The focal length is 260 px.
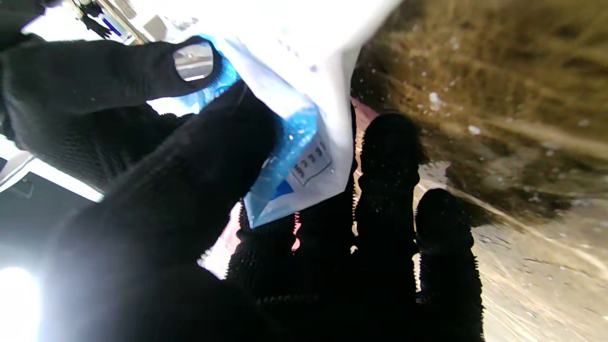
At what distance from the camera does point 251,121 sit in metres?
0.077

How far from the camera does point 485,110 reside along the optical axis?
5.6cm

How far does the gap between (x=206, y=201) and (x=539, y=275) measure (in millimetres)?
117

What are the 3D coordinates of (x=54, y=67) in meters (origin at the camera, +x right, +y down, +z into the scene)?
(-0.100, -0.042, 0.101)

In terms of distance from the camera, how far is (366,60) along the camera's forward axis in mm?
73

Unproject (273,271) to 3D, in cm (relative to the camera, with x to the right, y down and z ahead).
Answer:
(-1.3, 3.6, 9.8)

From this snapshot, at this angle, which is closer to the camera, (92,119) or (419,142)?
(419,142)

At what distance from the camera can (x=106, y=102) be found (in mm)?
107

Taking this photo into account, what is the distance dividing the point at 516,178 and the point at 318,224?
0.064 m

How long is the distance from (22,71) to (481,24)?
153 mm

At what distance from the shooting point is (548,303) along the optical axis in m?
0.105

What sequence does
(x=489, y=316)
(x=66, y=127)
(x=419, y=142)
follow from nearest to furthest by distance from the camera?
(x=419, y=142), (x=66, y=127), (x=489, y=316)

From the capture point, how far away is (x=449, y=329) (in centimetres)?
8.9

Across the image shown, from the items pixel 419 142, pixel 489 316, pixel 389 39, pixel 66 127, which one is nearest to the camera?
pixel 389 39

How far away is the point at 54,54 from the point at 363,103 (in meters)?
0.122

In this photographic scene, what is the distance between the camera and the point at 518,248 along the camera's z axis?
0.090 metres

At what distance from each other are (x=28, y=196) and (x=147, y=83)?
3.917 metres

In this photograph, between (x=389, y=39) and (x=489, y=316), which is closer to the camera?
(x=389, y=39)

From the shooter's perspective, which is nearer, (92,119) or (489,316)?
(92,119)

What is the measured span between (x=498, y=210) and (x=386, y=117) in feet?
0.151

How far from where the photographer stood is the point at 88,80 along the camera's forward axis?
0.328 feet

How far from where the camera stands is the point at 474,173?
7.6cm

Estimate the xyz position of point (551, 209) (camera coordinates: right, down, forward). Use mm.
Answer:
(61, 8, 64)
